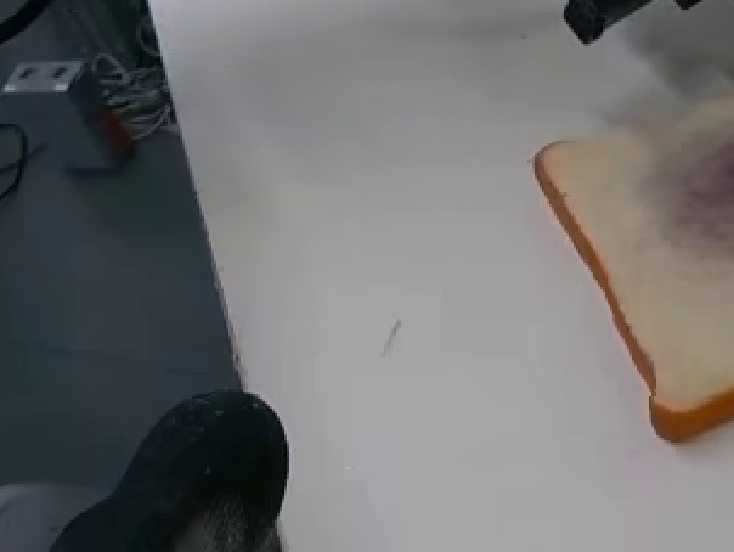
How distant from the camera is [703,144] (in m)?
0.28

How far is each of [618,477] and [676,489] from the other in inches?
0.57

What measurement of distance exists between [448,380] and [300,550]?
61 millimetres

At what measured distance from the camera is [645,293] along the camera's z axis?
25.2 centimetres

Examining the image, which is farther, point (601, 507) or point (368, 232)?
point (368, 232)

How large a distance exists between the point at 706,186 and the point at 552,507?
0.344ft

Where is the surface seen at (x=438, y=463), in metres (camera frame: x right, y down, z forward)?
(0.019, 0.048, 0.243)

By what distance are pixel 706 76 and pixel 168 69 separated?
0.21 meters

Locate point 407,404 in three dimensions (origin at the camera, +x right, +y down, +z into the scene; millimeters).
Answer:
(11, 35, 259)

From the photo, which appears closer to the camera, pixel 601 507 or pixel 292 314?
pixel 601 507

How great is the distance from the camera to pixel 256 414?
98mm

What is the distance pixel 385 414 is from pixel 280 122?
0.465ft

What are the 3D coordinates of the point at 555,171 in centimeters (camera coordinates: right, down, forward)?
(5.7, -3.1, 29.0)

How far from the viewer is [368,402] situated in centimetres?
26.4

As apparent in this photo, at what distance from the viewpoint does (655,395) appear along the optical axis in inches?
8.94

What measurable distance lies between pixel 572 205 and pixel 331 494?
109 mm

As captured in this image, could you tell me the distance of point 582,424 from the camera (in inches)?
9.37

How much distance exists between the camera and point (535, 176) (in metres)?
0.30

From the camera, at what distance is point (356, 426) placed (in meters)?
0.26

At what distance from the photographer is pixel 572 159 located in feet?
0.96
